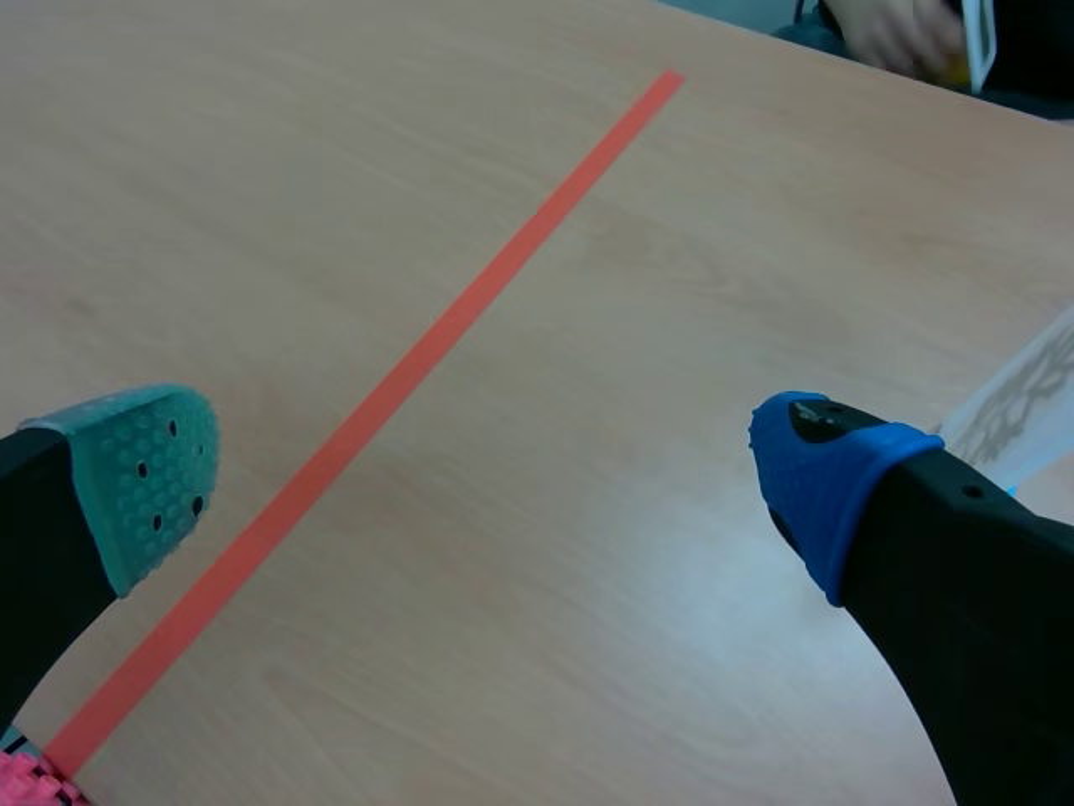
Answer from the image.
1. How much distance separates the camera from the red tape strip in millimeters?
Estimated at 292 mm.
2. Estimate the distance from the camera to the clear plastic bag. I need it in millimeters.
Close to 261 mm.
